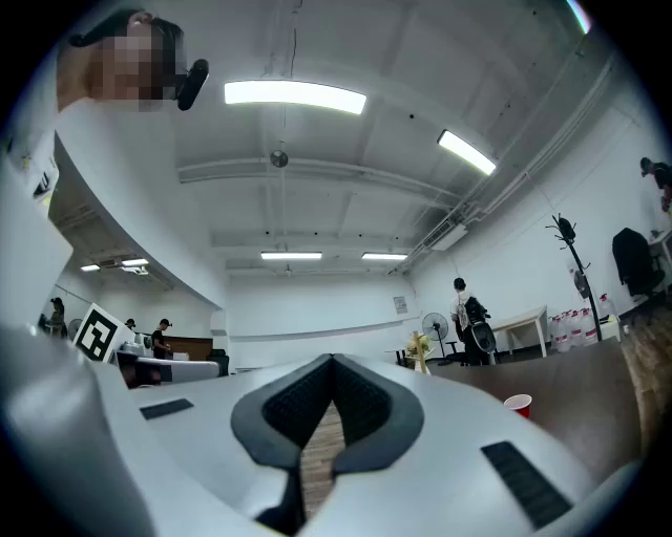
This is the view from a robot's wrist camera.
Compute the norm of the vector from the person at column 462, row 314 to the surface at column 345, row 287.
3.00m
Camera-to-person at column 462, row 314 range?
1.88m
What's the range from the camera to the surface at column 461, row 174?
2.29m
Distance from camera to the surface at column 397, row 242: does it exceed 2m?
yes
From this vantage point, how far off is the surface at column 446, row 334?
3.39m
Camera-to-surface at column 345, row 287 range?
4.46m
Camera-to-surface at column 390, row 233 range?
3.68m
